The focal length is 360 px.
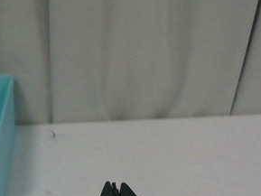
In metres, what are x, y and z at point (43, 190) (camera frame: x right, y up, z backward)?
(-0.118, -0.126, -0.476)

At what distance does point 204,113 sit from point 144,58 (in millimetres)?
161

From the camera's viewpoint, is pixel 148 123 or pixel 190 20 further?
pixel 148 123

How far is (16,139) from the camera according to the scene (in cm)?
57.1

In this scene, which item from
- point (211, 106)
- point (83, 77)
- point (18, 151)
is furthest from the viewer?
point (211, 106)

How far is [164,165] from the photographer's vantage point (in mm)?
543

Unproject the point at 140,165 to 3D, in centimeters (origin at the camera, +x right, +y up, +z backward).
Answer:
(1.4, -10.0, -53.8)

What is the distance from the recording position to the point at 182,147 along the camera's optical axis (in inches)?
23.17

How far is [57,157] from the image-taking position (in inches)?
21.22

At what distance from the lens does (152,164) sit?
54.3 cm

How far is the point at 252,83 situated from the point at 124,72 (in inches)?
8.71

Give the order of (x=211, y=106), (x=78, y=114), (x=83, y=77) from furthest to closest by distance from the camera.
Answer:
(x=211, y=106), (x=78, y=114), (x=83, y=77)

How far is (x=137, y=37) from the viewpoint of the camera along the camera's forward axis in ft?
1.891

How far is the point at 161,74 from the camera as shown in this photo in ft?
2.034

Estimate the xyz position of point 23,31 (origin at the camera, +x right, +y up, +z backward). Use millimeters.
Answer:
(-163, 100, -532)

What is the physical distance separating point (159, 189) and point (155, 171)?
3.5cm

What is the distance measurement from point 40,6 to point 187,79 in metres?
0.271

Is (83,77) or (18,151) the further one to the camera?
(83,77)

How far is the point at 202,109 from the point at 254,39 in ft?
0.478

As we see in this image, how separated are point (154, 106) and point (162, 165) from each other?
0.454 ft

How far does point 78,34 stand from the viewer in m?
0.540

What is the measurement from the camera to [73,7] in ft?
1.694

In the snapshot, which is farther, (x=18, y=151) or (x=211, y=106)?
(x=211, y=106)
